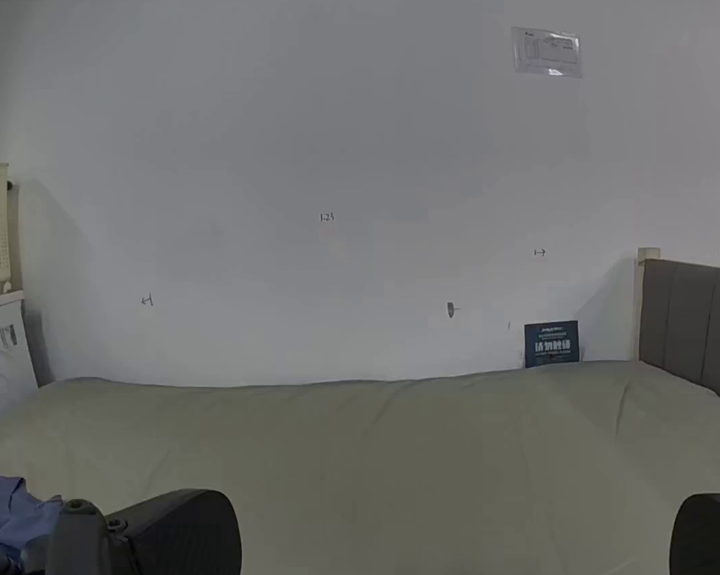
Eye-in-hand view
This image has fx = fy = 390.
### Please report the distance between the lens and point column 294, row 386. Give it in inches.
Approx. 42 in

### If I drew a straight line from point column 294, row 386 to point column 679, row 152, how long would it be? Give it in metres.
Approx. 1.44 m

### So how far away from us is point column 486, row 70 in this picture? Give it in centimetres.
Approx. 98 cm

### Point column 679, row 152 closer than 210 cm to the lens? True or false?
True

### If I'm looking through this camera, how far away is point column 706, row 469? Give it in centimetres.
Approx. 38 cm

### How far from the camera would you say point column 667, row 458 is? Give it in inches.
Approx. 18 in

